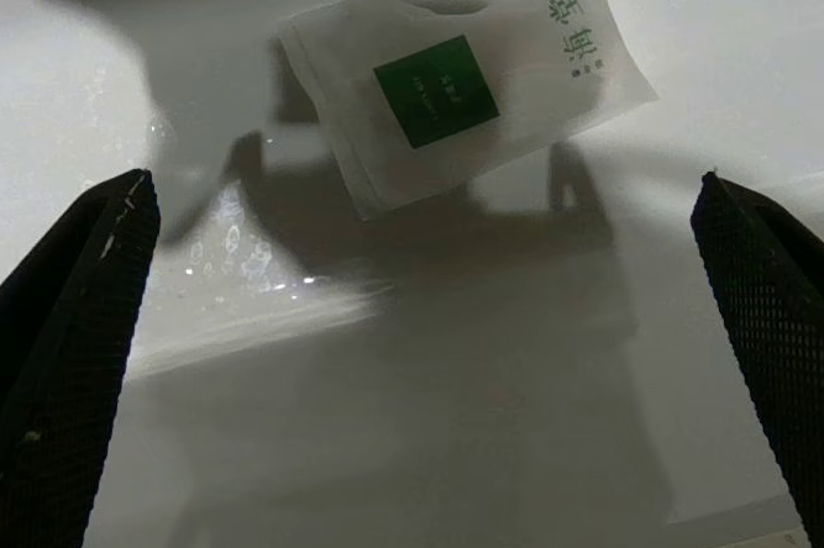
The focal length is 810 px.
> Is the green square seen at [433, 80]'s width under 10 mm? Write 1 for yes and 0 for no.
0
